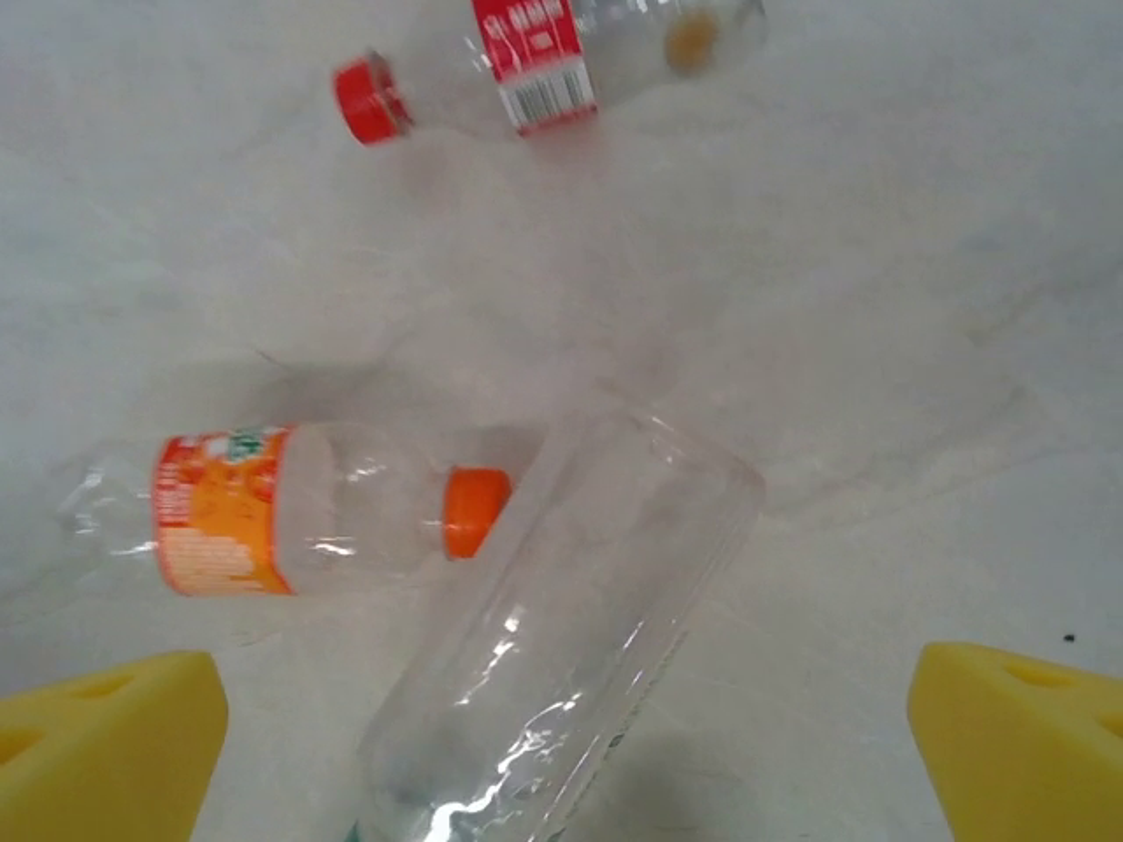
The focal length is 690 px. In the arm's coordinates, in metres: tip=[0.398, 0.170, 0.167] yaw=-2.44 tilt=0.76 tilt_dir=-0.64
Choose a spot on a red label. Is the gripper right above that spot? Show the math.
Red label: at (546, 49)
Where the gripper would land: (656, 647)
Error right in the image ≈ -0.023 m
Error up in the image ≈ 0.193 m
Image right, in the arm's axes = (cos(yaw), sin(yaw)) = (cos(-2.44), sin(-2.44)) = (-0.764, -0.645)
Image up, in the arm's axes = (-sin(yaw), cos(yaw)) = (0.645, -0.764)
Move = error right × image right + error up × image up = -0.023 × (-0.764, -0.645) + 0.193 × (0.645, -0.764) = (0.142, -0.133) m
Target = tip + move = (0.398, 0.170) + (0.142, -0.133) = (0.540, 0.037) m
Length of the move = √(0.142² + (-0.133)²) = 0.195 m
Lined up (within 0.02 m)? 0.195 ≥ 0.02, so no
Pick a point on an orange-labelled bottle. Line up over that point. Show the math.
Orange-labelled bottle: at (265, 509)
Where the gripper would land: (656, 647)
Error right in the image ≈ -0.116 m
Error up in the image ≈ 0.043 m
Image right, in the arm's axes = (cos(yaw), sin(yaw)) = (cos(-2.44), sin(-2.44)) = (-0.764, -0.645)
Image up, in the arm's axes = (-sin(yaw), cos(yaw)) = (0.645, -0.764)
Move = error right × image right + error up × image up = -0.116 × (-0.764, -0.645) + 0.043 × (0.645, -0.764) = (0.116, 0.042) m
Target = tip + move = (0.398, 0.170) + (0.116, 0.042) = (0.514, 0.212) m
Length of the move = √(0.116² + 0.042²) = 0.123 m
Lined up before moving (within 0.02 m)? 0.123 ≥ 0.02, so no
